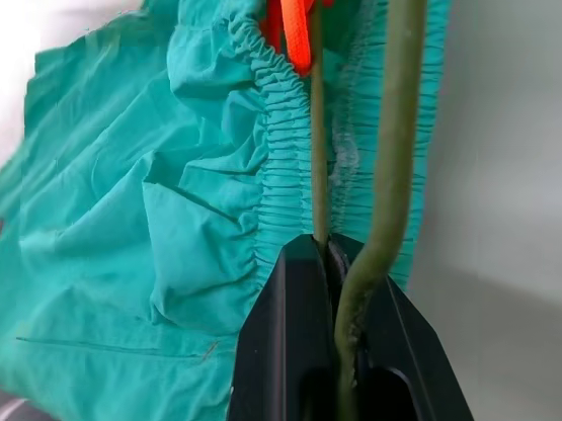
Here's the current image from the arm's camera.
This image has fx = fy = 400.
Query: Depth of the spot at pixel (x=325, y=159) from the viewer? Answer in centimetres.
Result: About 9.1 cm from the camera.
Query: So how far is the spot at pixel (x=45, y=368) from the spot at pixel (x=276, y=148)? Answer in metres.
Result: The distance is about 0.126 m.
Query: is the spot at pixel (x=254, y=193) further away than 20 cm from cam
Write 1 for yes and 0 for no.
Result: 0
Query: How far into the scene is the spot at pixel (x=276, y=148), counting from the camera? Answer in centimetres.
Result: About 11.0 cm.
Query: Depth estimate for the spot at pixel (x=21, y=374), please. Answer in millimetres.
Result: About 161 mm.
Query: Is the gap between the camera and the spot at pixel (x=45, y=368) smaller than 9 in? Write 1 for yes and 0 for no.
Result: 1
